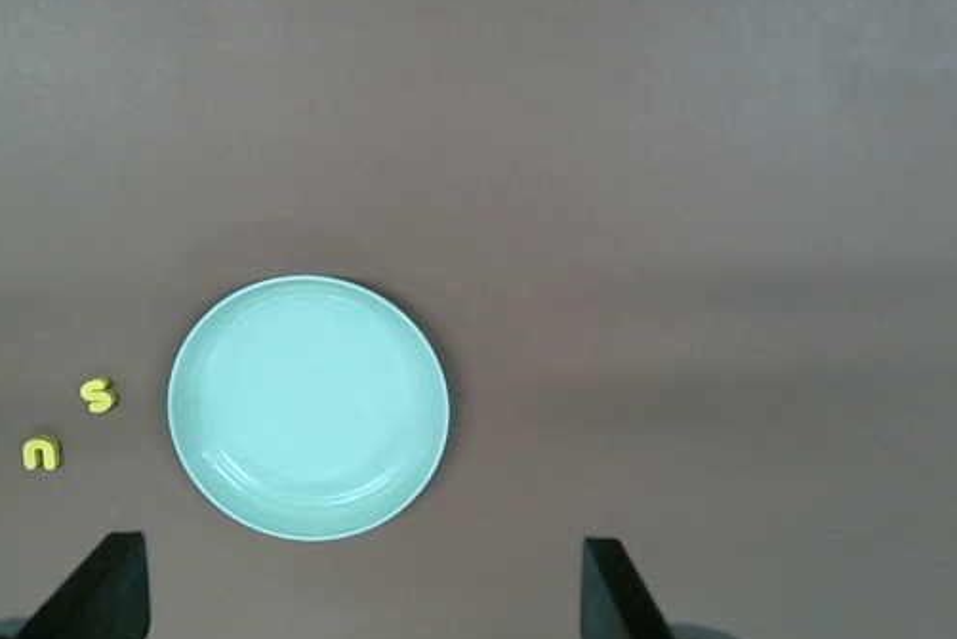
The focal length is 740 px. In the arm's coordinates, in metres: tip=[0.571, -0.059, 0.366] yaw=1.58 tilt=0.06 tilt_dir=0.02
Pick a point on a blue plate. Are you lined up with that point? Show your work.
Blue plate: at (307, 388)
Going straight down, the gripper lands at: (399, 278)
Error right in the picture ≈ -0.068 m
Error up in the picture ≈ -0.080 m
Picture right, in the arm's axes = (cos(yaw), sin(yaw)) = (cos(1.58), sin(1.58)) = (-0.009, 1.000)
Picture up, in the arm's axes = (-sin(yaw), cos(yaw)) = (-1.000, -0.009)
Move = error right * picture right + error up * picture up = -0.068 * (-0.009, 1.000) + (-0.080) * (-1.000, -0.009) = (0.081, -0.067) m
Goal = tip + move = (0.571, -0.059) + (0.081, -0.067) = (0.652, -0.126) m
Distance to move = sqrt(0.081^2 + (-0.067)^2) = 0.105 m
Lined up (within 0.02 m)? 0.105 >= 0.02, so no
